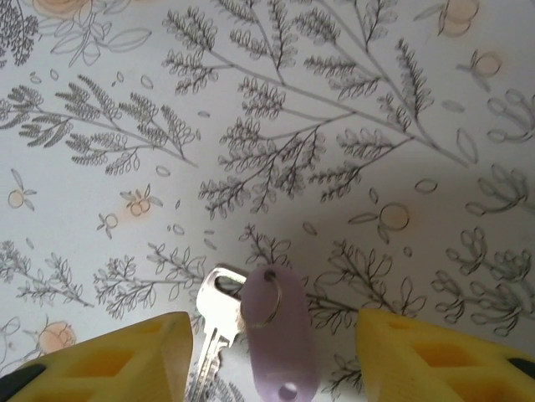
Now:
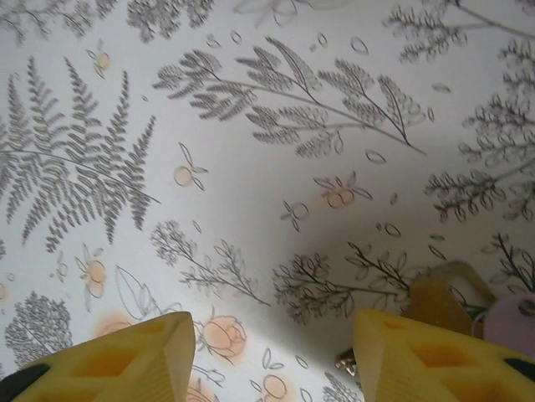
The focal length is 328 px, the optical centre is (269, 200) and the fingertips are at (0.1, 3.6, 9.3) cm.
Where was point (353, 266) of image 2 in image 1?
[153, 263]
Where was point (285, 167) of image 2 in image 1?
[98, 185]
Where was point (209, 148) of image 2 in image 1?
[36, 172]
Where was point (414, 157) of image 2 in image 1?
[189, 169]
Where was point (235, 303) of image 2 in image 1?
[64, 309]
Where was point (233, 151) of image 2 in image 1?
[56, 173]
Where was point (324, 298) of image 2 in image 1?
[134, 293]
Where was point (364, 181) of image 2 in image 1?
[156, 191]
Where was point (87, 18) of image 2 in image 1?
out of view
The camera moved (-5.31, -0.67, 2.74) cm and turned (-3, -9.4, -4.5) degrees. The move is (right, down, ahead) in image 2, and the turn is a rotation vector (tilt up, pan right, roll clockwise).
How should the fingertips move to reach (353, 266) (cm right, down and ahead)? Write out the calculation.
In image 1: (153, 263)
Lens distortion: small
With the camera's turn undone = (153, 263) rotated by (3, 9.4, 4.5) degrees = (208, 236)
Parallax in x = 208 - 353 = -145 px
Pixels from centre = 208 - 269 = -61 px
Depth = (focal length × move right - pixels from centre × move ahead) / parallax = (328 × (-5.31) - (-61) × 2.74) / (-145) = (-1741.68 - (-167.14)) / (-145) = -1574.54 / (-145) = 10.9 cm
Right of the camera = (x - centre x) × depth / focal length = (353 - 269) × 10.9 / 328 = 2.8 cm
Down from the camera = (y - centre y) × depth / focal length = (266 - 200) × 10.9 / 328 = 2.2 cm
Offset = (right, down, depth) - fingertips = (2.8, 2.2, 10.9) - (0.1, 3.6, 9.3) = (2.7, -1.4, 1.6) cm
Between the fingers? no
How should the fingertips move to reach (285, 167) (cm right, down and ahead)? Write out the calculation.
In image 1: (98, 185)
Lens distortion: small
With the camera's turn undone = (98, 185) rotated by (3, 9.4, 4.5) degrees = (163, 159)
Parallax in x = 163 - 285 = -122 px
Pixels from centre = 163 - 269 = -106 px
Depth = (focal length × move right - pixels from centre × move ahead) / parallax = (328 × (-5.31) - (-106) × 2.74) / (-122) = (-1741.68 - (-290.44)) / (-122) = -1451.24 / (-122) = 11.9 cm
Right of the camera = (x - centre x) × depth / focal length = (285 - 269) × 11.9 / 328 = 0.6 cm
Down from the camera = (y - centre y) × depth / focal length = (167 - 200) × 11.9 / 328 = -1.2 cm
Offset = (right, down, depth) - fingertips = (0.6, -1.2, 11.9) - (0.1, 3.6, 9.3) = (0.5, -4.8, 2.6) cm
Between the fingers? no
